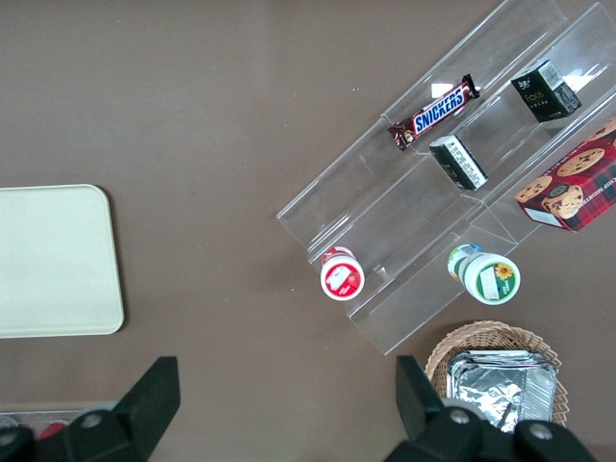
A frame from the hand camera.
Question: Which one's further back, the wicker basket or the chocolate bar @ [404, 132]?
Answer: wicker basket

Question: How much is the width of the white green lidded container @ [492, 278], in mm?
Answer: 46

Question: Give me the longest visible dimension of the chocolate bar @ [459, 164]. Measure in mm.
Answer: 73

